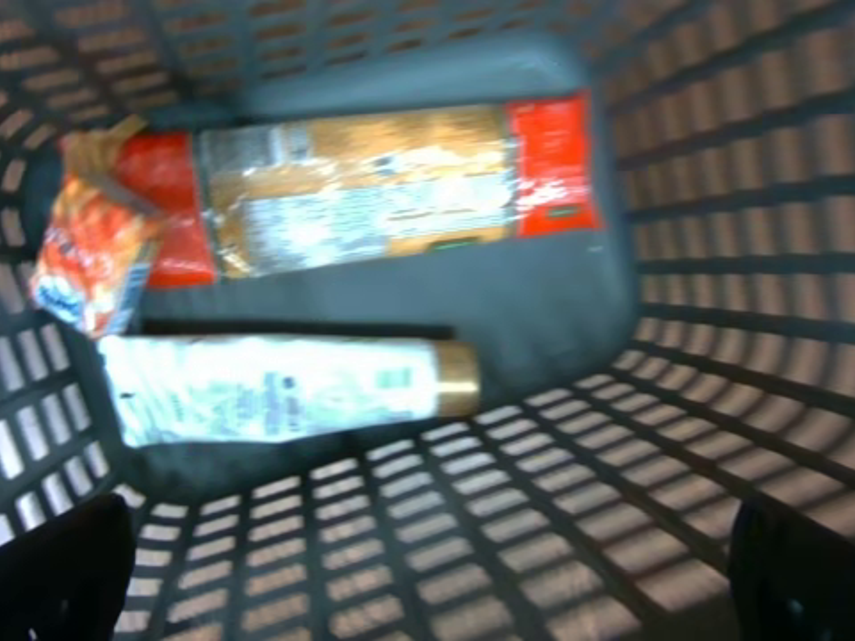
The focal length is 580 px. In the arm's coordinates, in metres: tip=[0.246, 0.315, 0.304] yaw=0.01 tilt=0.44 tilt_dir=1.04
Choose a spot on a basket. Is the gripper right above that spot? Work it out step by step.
Basket: pixel (734, 344)
Where the gripper would land: (320, 345)
Error right in the picture ≈ 0.226 m
Error up in the picture ≈ 0.005 m
Picture right, in the arm's axes = (cos(yaw), sin(yaw)) = (cos(0.01), sin(0.01)) = (1.000, 0.010)
Picture up, in the arm's axes = (-sin(yaw), cos(yaw)) = (-0.010, 1.000)
Move = error right * picture right + error up * picture up = 0.226 * (1.000, 0.010) + 0.005 * (-0.010, 1.000) = (0.226, 0.007) m
Target = tip + move = (0.246, 0.315) + (0.226, 0.007) = (0.472, 0.322) m
Length of the move = sqrt(0.226^2 + 0.007^2) = 0.226 m
Lined up (within 0.02 m)? 0.226 >= 0.02, so no
